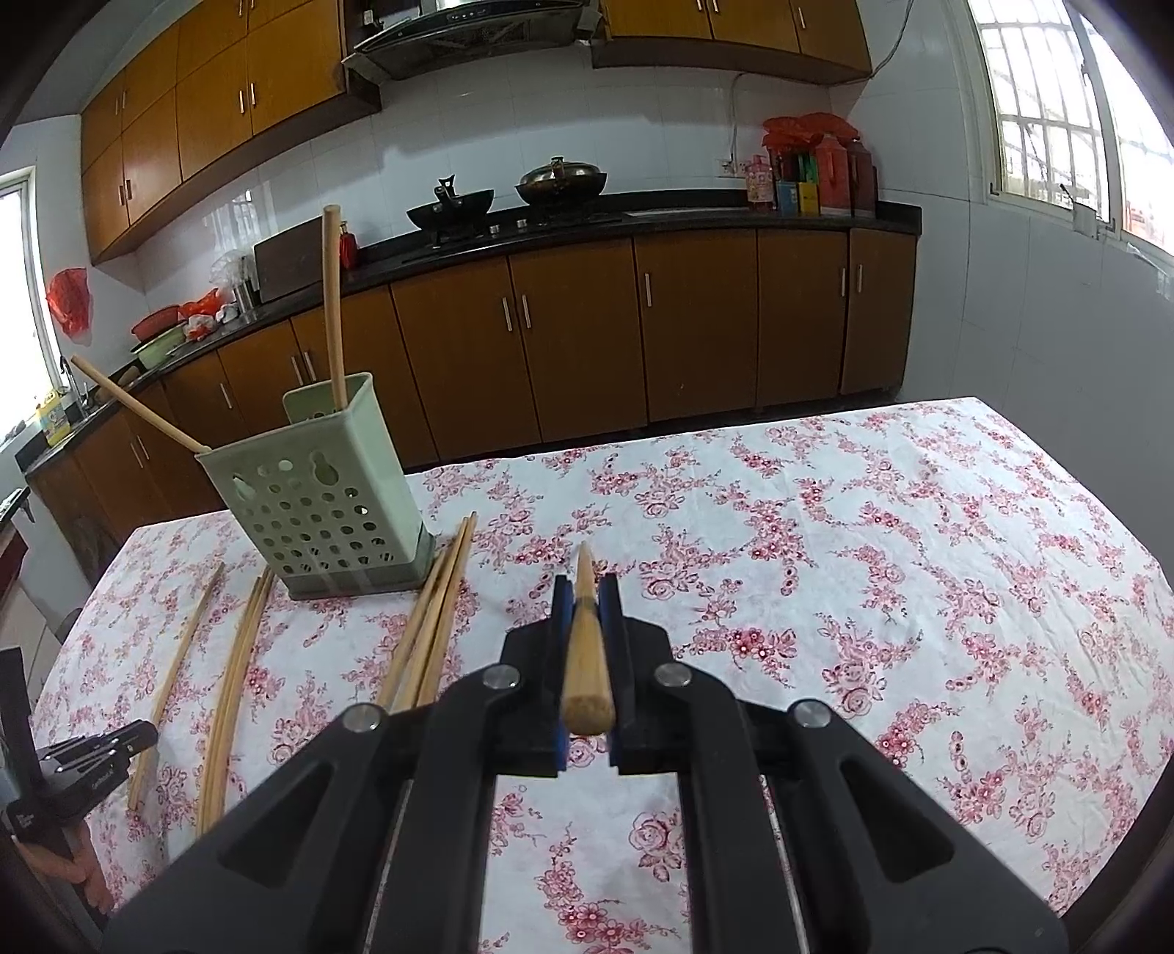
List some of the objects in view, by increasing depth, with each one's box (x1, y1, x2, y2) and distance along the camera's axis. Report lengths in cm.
- wooden cabinet: [218, 321, 307, 434], 125.5 cm
- wooden cabinet: [292, 286, 437, 467], 129.3 cm
- wooden cabinet: [841, 229, 916, 393], 129.5 cm
- wooden cabinet: [756, 230, 848, 407], 130.2 cm
- wooden cabinet: [392, 259, 539, 460], 131.6 cm
- wooden cabinet: [509, 239, 647, 442], 131.6 cm
- wooden cabinet: [635, 230, 758, 420], 131.9 cm

